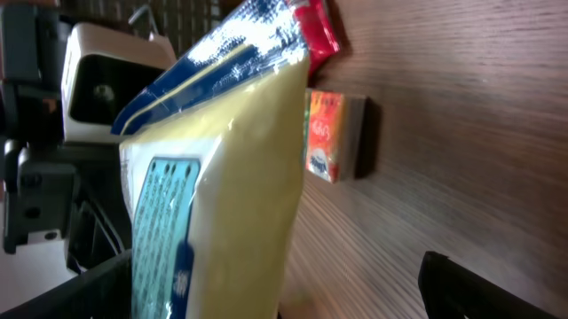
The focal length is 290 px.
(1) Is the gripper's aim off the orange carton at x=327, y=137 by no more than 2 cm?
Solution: nope
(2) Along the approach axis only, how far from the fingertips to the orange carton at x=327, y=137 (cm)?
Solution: around 15.2 cm
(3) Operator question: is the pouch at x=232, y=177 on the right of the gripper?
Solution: nope
